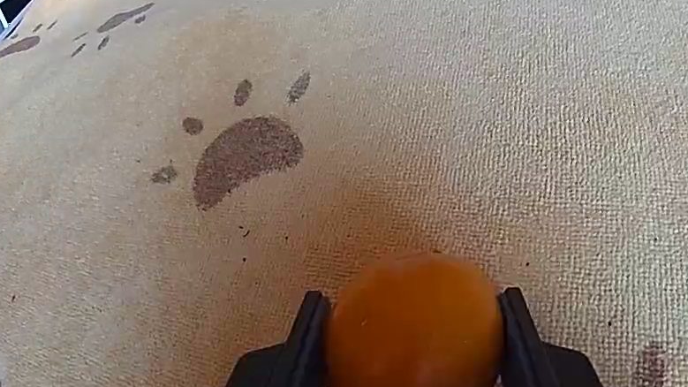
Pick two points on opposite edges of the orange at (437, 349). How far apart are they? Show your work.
True span ≈ 3.4 cm
Edge pixels: (325, 349), (501, 349)
Span in the image = 501 - 325 = 176 px
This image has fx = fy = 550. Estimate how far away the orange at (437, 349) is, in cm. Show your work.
Depth = focal length · true span / span in the image = 550 · 3.4 / 176 = 10.6 cm
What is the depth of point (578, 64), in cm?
17.5
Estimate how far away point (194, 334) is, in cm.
14.7
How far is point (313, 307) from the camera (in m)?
0.110
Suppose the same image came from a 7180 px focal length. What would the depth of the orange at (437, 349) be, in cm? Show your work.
Depth = focal length · true span / span in the image = 7180 · 3.4 / 176 = 138.7 cm
